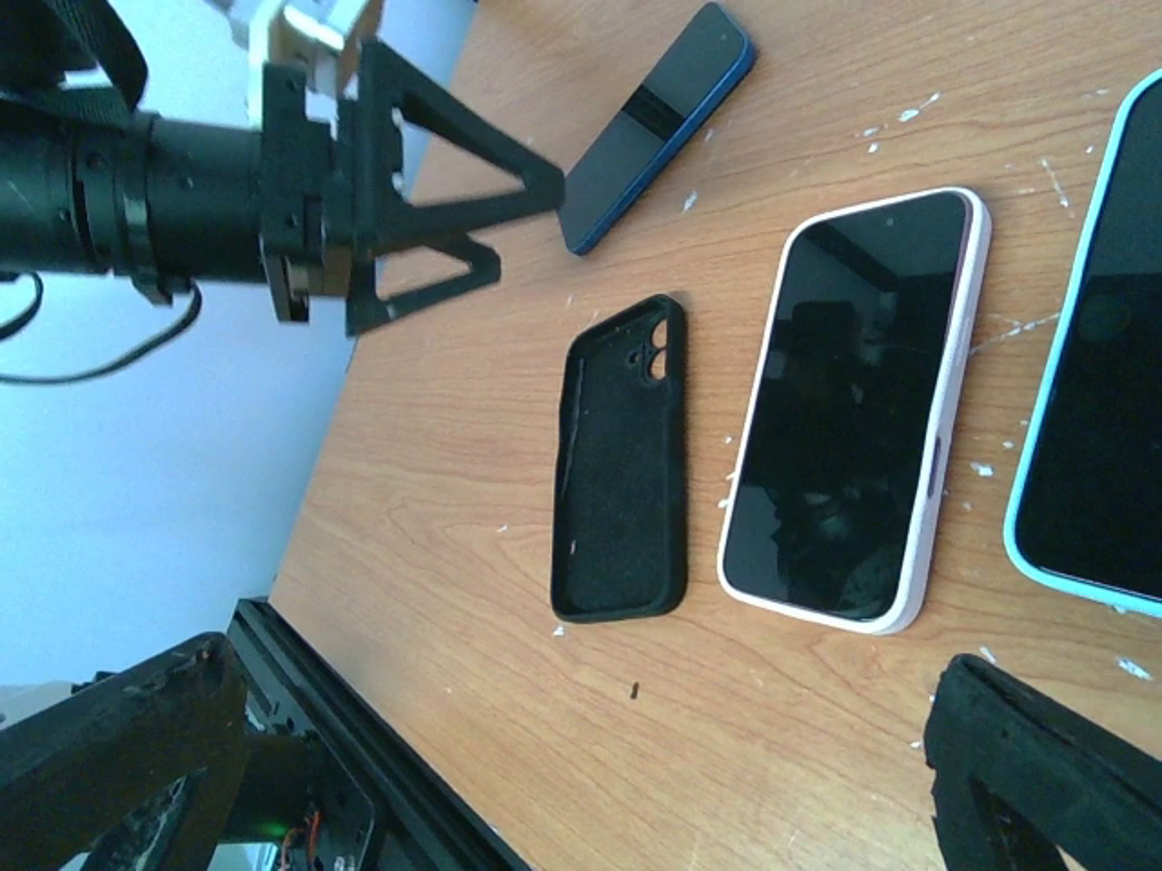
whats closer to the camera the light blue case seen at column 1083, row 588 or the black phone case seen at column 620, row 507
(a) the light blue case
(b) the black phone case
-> a
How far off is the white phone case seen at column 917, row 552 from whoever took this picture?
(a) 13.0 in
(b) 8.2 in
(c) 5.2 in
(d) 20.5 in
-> b
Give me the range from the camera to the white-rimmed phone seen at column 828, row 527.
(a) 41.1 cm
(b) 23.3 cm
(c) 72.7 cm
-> b
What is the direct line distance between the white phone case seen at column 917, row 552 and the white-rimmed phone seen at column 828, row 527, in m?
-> 0.030 m
